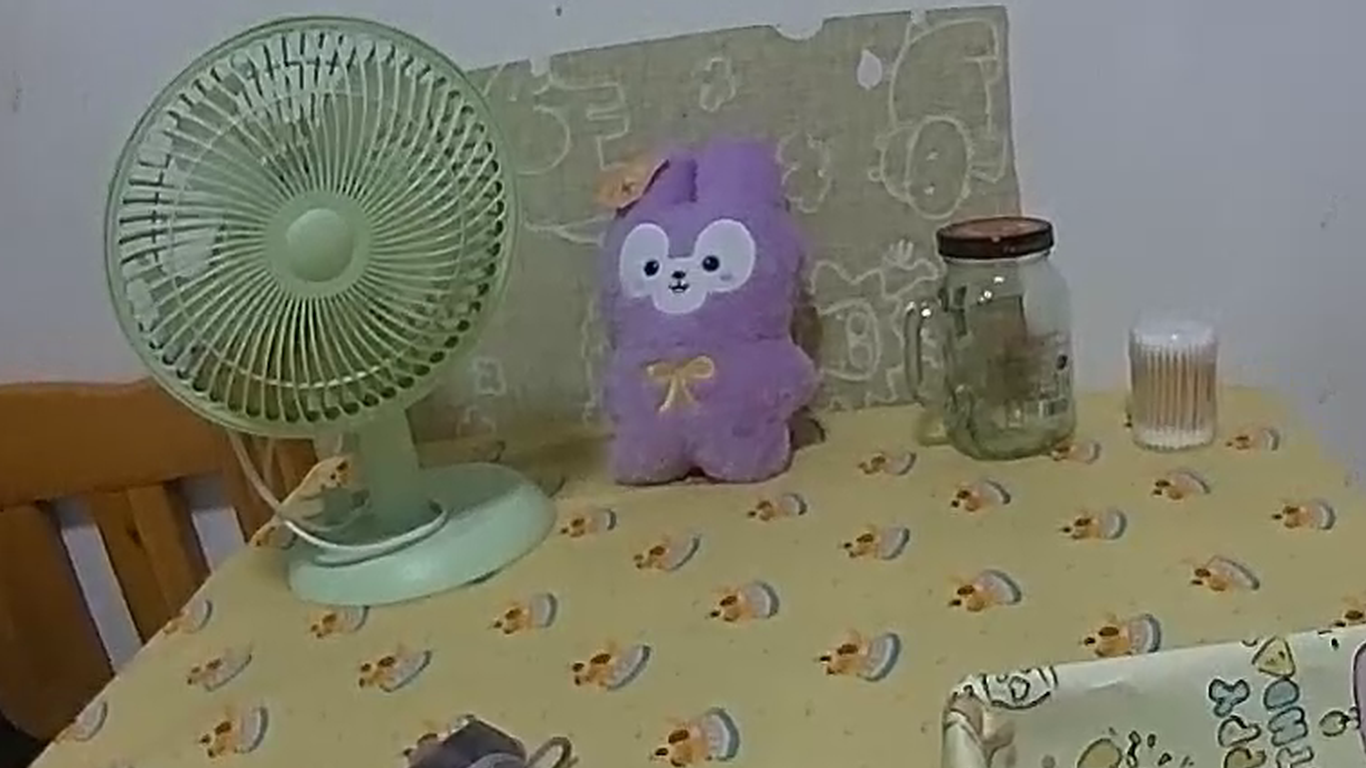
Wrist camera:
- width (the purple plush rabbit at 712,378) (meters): 0.120
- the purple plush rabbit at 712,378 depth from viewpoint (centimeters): 67.7
